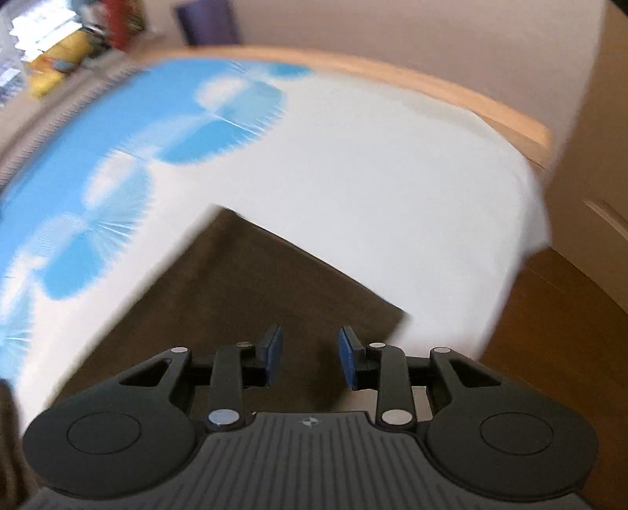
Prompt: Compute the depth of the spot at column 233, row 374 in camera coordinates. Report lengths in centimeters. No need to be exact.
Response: Approximately 8 cm.

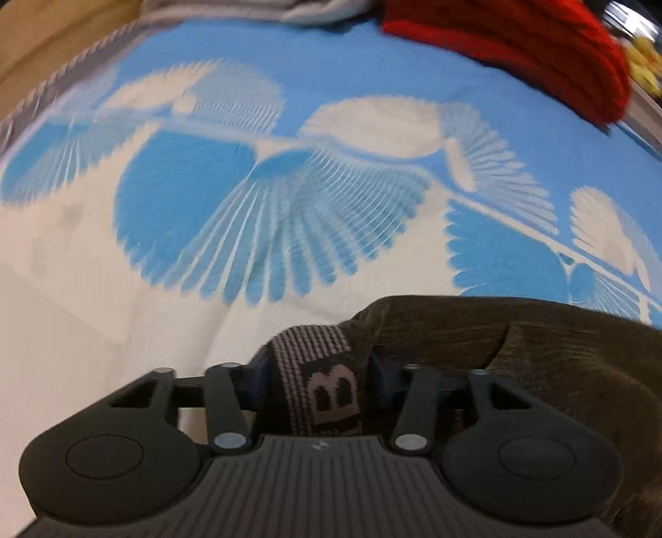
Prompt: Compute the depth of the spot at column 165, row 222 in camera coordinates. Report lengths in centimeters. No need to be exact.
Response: Approximately 21 cm.

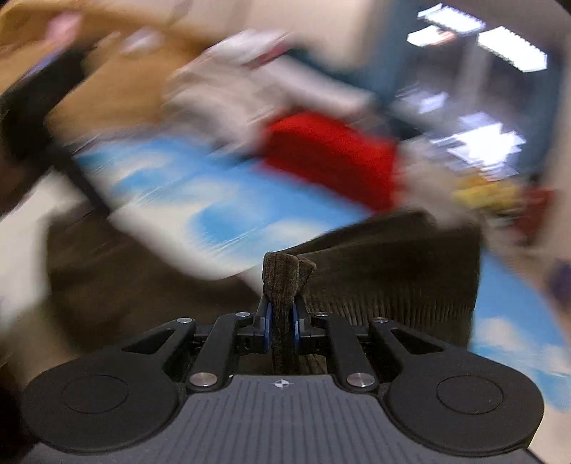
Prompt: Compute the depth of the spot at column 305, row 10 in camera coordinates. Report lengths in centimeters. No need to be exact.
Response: Approximately 117 cm.

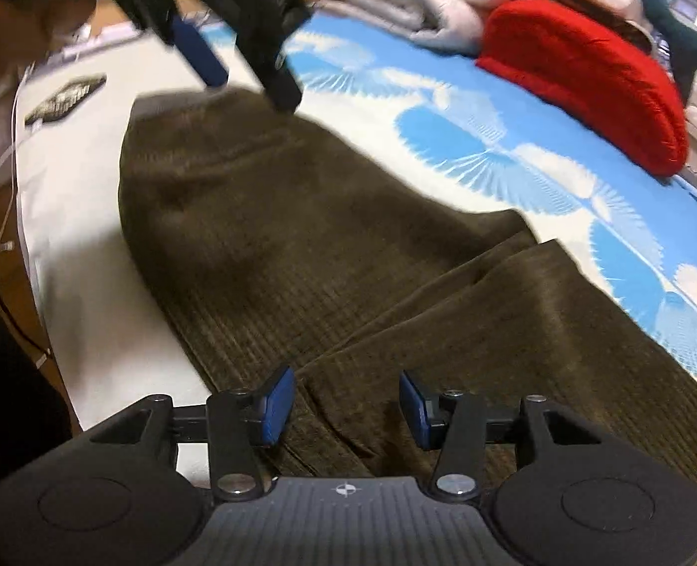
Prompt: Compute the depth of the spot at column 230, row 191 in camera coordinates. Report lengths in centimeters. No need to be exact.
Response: Approximately 27 cm.

